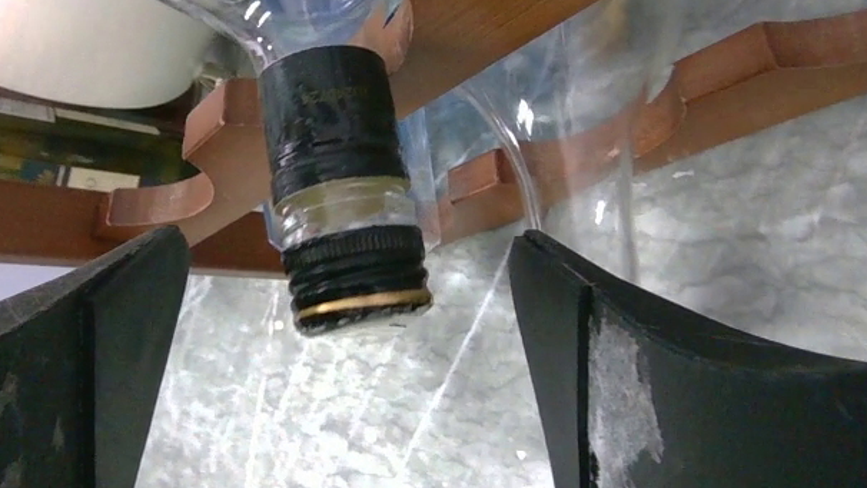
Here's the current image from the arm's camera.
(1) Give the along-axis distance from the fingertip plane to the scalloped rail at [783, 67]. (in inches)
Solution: Roughly 1.7 inches ahead of the tips.
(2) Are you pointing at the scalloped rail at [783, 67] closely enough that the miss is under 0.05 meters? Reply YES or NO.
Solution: NO
